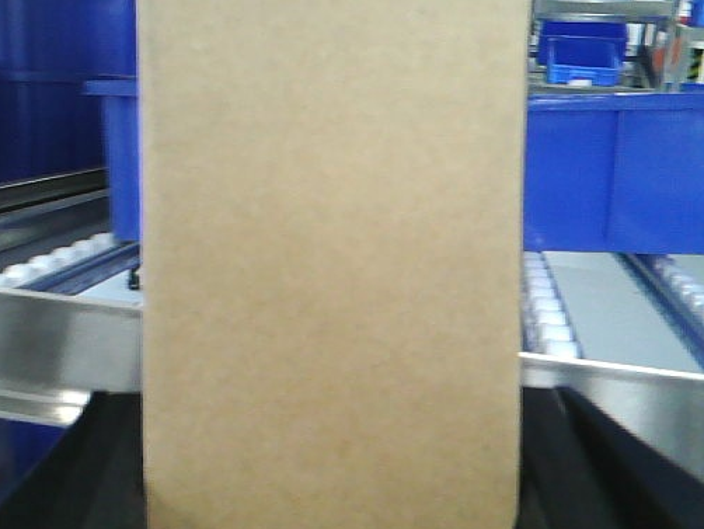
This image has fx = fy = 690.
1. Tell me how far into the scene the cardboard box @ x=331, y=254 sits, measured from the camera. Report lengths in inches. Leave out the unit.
3.4
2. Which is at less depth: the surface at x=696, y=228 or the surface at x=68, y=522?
surface at x=68, y=522
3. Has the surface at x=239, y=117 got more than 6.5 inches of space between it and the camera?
No.
